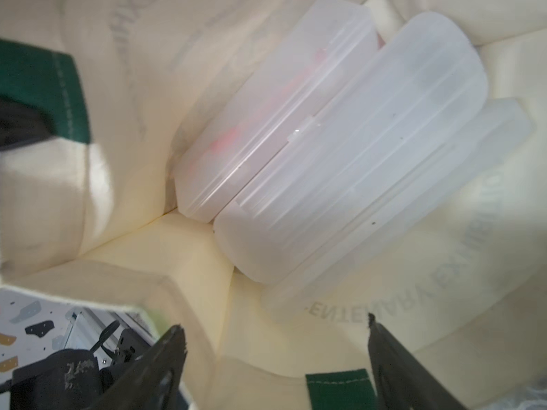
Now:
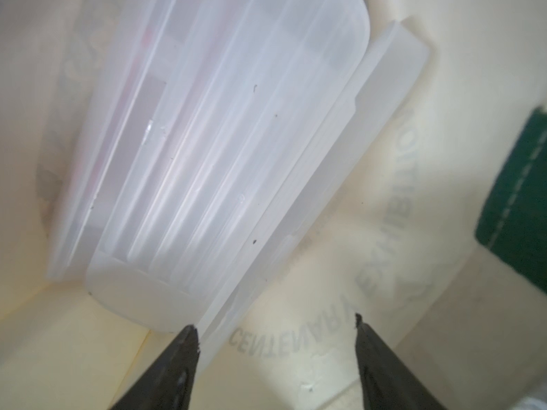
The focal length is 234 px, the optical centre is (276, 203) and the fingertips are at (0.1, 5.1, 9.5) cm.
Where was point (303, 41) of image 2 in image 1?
[427, 92]
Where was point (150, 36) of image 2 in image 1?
[323, 58]
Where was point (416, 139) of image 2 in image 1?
[502, 182]
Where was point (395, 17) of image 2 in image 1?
[499, 96]
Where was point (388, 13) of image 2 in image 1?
[496, 91]
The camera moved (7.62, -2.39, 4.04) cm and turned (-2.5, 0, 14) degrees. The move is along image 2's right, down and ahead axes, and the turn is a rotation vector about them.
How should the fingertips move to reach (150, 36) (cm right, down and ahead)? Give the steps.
Match in image 1: (323, 58)
Lens distortion: small
Without the rotation = (323, 58) rotated by (2.5, 0, -14) degrees = (286, 36)
Parallax in x = 286 - 150 = 136 px
Pixels from centre = 286 - 276 = 10 px
Depth = (focal length * move right - pixels from centre * move ahead) / parallax = (234 * 7.62 - 10 * 4.04) / 136 = (1783.08 - 40.4) / 136 = 1742.68 / 136 = 12.8 cm
Right of the camera ≈ -6.9 cm
Down from the camera ≈ -8.6 cm
From the fingertips = (right, down, depth) - fingertips = (-6.9, -8.6, 12.8) - (0.1, 5.1, 9.5) = (-7.0, -13.7, 3.3) cm
Between the fingers? no
